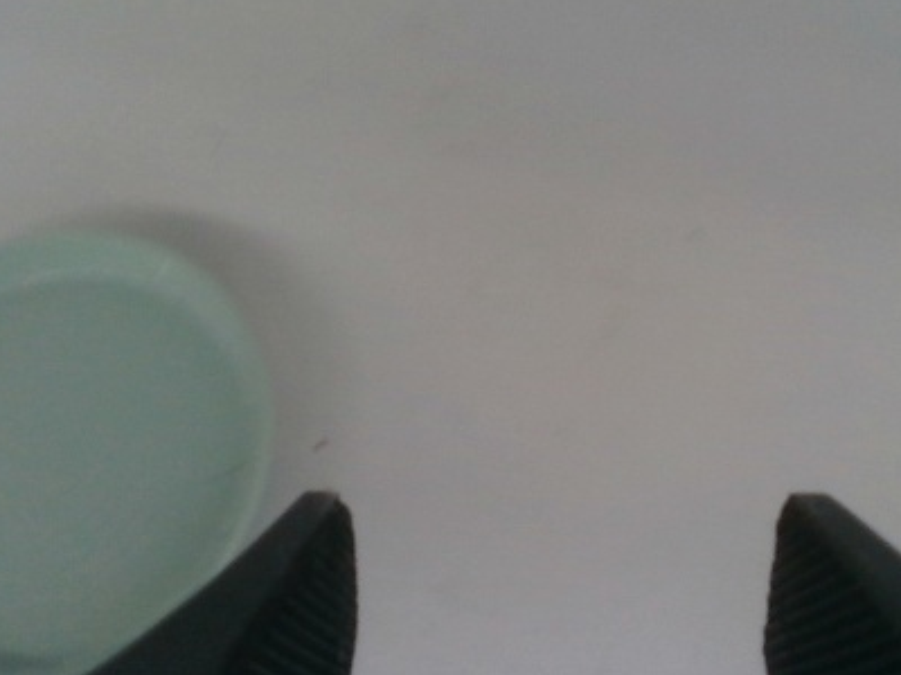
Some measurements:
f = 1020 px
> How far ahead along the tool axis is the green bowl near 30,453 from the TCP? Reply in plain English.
0.279 m more.
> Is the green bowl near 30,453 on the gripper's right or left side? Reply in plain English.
Easy: left.
